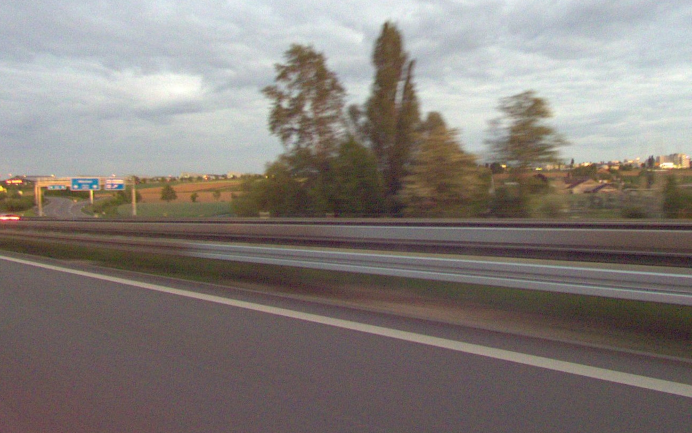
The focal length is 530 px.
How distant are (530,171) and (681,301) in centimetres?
6042

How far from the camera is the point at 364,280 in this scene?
9733 millimetres

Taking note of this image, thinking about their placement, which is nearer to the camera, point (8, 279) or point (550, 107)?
point (8, 279)

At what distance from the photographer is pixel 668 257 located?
746 centimetres

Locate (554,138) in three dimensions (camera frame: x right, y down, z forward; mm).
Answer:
(24781, -9019, 60818)

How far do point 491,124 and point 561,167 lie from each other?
37.1 feet

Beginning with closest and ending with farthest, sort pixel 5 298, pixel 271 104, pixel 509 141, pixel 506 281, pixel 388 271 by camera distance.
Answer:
pixel 506 281, pixel 388 271, pixel 5 298, pixel 509 141, pixel 271 104

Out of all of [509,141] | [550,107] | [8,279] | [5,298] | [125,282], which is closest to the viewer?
[5,298]

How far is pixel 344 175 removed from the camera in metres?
72.9

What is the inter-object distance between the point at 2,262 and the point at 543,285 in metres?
18.6

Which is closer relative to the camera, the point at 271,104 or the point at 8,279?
the point at 8,279

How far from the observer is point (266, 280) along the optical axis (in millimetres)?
10974

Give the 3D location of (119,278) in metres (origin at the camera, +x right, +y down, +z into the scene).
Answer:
(-5.27, 1.39, 13.16)

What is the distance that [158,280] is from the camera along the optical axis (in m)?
12.3

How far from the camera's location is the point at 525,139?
2338 inches

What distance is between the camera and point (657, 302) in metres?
5.71

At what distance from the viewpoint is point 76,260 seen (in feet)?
59.0

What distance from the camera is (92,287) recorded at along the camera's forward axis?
38.2 ft

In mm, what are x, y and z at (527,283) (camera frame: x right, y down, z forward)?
(2196, 790, 6245)

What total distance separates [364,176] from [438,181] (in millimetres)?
16194

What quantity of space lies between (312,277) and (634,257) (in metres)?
5.79

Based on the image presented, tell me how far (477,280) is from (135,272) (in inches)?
383

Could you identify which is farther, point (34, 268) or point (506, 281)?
point (34, 268)
